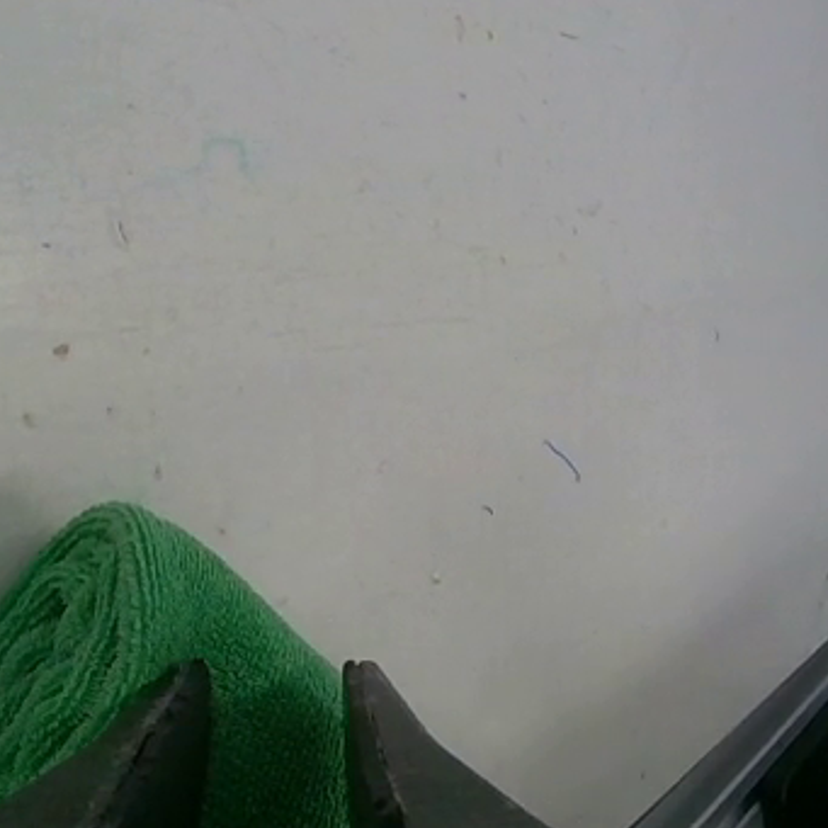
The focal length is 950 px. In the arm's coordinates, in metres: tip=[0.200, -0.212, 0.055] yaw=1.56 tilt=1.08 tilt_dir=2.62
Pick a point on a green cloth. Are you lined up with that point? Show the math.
Green cloth: pixel (125, 598)
Where the gripper would land if it went straight down: (244, 672)
Error right in the picture ~ -0.019 m
Error up in the picture ~ 0.013 m
Picture right, in the arm's axes = (cos(yaw), sin(yaw)) = (cos(1.56), sin(1.56)) = (0.011, 1.000)
Picture up, in the arm's axes = (-sin(yaw), cos(yaw)) = (-1.000, 0.011)
Move = error right * picture right + error up * picture up = -0.019 * (0.011, 1.000) + 0.013 * (-1.000, 0.011) = (-0.013, -0.019) m
New position = tip + move = (0.200, -0.212) + (-0.013, -0.019) = (0.187, -0.231) m
Length of the move = sqrt((-0.013)**2 + (-0.019)**2) = 0.023 m
Lined up (within 0.02 m)? 0.023 >= 0.02, so no
